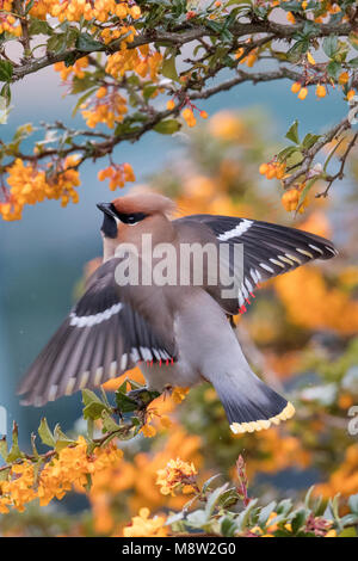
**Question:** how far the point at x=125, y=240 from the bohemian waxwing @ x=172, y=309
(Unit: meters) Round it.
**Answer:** 0.06

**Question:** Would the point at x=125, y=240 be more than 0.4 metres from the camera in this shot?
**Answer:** Yes.

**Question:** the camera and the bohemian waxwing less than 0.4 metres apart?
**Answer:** No.

